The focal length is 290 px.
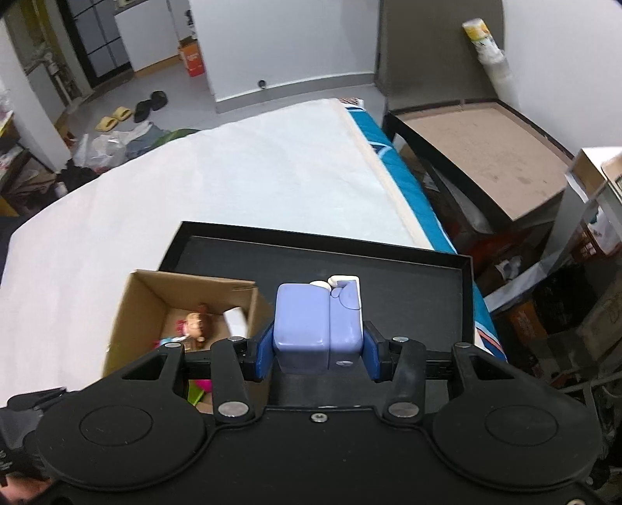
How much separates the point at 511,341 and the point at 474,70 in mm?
738

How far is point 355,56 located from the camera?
1335 millimetres

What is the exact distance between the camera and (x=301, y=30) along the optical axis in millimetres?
1131

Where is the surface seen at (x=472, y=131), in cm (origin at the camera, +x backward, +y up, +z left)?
(-56.8, 29.8, -36.2)

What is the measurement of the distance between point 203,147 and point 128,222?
21.9 cm

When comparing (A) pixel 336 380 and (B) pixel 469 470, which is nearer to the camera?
(B) pixel 469 470

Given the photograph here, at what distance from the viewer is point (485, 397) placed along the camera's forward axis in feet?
0.18

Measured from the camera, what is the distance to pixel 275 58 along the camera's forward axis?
124.3cm

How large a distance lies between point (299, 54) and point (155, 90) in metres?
1.24

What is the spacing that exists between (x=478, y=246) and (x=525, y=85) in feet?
1.73

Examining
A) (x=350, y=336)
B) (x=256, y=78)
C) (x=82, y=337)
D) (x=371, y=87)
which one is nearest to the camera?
(x=350, y=336)

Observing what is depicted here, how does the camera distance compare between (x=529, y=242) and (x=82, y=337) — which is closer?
(x=82, y=337)

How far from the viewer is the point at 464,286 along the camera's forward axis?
34.7cm

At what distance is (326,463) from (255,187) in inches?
18.36

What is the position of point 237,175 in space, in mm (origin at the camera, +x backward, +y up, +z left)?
(-489, 148, 146)

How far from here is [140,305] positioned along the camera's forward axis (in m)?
0.29

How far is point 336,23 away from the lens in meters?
1.13

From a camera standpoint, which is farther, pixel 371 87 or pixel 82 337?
pixel 371 87

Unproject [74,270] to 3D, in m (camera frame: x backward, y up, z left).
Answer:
(-0.408, -0.025, 0.470)

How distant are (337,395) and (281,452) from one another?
286 millimetres

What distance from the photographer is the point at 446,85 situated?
0.62m

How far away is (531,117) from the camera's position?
1.914 feet

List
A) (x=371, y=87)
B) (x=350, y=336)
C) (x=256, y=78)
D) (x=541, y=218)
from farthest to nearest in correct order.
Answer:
(x=371, y=87) → (x=256, y=78) → (x=541, y=218) → (x=350, y=336)
